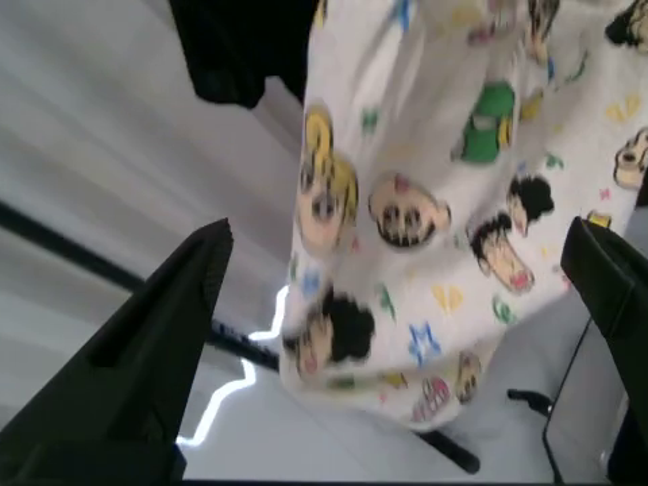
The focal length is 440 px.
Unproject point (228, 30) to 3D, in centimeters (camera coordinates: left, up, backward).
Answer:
(13.4, 30.3, -63.7)

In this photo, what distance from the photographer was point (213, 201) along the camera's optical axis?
1.187m

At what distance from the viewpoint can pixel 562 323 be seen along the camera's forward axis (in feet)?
3.387

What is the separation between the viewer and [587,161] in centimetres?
33.0

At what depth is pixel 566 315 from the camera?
1036 millimetres

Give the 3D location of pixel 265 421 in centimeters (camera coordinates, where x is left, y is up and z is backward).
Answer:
(16.6, -51.7, -127.7)

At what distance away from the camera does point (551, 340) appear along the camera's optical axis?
1025 mm

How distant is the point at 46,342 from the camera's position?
99.9 cm

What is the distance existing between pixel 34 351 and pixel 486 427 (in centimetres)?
101.8

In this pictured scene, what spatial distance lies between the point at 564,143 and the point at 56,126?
3.110 feet

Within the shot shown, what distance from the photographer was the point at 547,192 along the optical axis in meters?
0.343

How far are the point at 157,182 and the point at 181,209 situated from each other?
93 millimetres

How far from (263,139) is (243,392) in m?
0.751

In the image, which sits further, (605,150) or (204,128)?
(204,128)

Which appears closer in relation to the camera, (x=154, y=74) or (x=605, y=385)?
(x=605, y=385)

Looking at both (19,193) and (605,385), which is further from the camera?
(19,193)

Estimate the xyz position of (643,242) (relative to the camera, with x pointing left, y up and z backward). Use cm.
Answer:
(-78.6, 0.2, -100.7)

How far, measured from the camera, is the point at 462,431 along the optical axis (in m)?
1.012

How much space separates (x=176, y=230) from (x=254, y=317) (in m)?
0.369

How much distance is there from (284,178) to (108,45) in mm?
513

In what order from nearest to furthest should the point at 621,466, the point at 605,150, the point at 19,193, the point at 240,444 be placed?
the point at 605,150 < the point at 621,466 < the point at 19,193 < the point at 240,444

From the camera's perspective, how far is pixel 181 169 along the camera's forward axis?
1108mm

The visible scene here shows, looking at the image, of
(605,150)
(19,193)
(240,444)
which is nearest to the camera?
(605,150)
